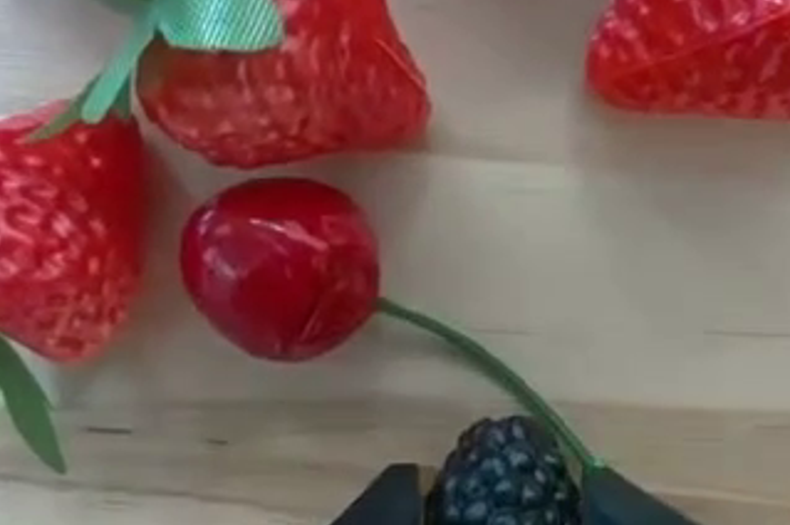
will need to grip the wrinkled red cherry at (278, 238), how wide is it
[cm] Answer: Around 2.5 cm
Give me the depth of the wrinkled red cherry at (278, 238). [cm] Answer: Around 9.9 cm
